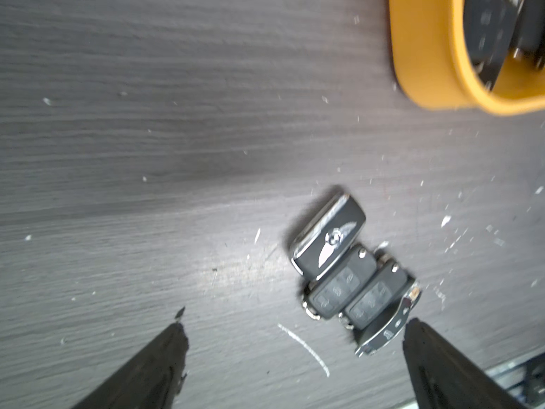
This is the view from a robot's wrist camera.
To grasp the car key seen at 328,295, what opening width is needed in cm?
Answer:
roughly 2.9 centimeters
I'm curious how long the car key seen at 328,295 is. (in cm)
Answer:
roughly 6.9 centimeters
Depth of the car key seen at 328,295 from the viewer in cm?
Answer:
roughly 18.3 centimeters
